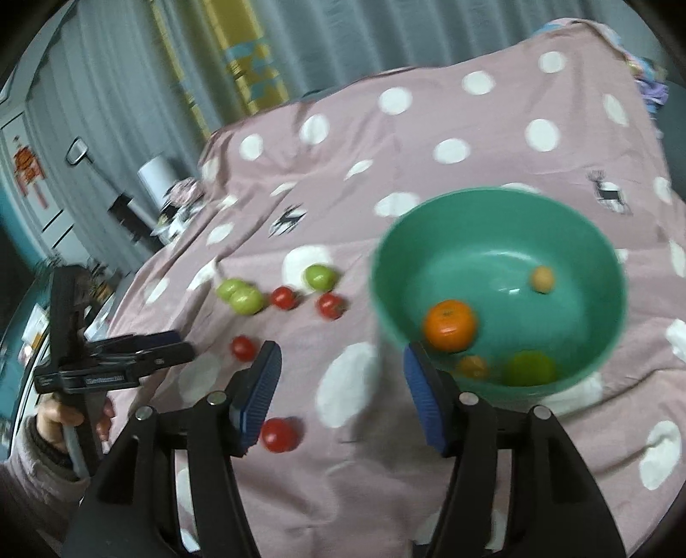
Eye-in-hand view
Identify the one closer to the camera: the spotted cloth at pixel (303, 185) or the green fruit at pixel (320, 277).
green fruit
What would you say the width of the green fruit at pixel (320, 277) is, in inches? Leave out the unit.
1.6
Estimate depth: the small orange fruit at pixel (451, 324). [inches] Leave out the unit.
7.2
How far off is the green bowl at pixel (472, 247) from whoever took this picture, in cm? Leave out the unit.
25.6
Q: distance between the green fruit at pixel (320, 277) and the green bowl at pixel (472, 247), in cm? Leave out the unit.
17.0
